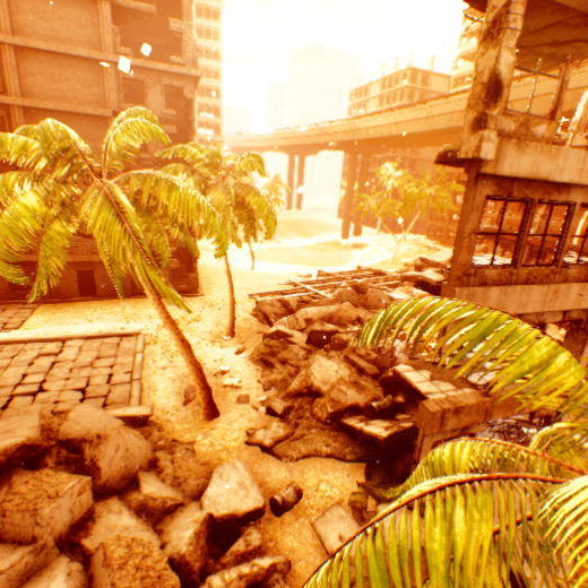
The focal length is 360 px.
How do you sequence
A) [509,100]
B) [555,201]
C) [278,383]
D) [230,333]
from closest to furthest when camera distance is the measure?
1. [555,201]
2. [278,383]
3. [230,333]
4. [509,100]

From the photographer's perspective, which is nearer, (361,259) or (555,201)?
(555,201)

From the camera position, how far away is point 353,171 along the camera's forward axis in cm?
6723

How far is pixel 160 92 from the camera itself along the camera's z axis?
79.9 feet

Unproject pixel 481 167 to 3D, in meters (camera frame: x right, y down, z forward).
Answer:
(3.59, -2.40, 6.69)

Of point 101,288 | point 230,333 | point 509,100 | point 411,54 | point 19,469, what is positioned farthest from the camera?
point 411,54

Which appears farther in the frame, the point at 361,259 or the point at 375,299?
the point at 361,259

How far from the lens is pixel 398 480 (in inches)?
432

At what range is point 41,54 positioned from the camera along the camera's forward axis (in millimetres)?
22104

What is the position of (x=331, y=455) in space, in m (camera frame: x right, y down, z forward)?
(1.33, 5.48, 12.23)

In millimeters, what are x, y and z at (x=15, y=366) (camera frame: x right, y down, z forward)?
(-12140, 3197, 16668)

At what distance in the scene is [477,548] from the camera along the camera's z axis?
2504 mm

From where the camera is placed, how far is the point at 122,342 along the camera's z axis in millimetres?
19515

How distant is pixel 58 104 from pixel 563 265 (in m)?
27.3

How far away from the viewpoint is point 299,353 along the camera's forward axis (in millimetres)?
17757

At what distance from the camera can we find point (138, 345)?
1908cm

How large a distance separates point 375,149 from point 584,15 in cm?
6499

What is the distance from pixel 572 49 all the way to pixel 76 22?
84.5ft

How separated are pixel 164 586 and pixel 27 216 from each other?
31.9 feet

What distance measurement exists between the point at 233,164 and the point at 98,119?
32.0 ft

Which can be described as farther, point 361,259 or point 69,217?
point 361,259

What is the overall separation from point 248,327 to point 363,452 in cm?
1223

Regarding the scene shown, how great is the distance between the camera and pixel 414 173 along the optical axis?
73.5 metres
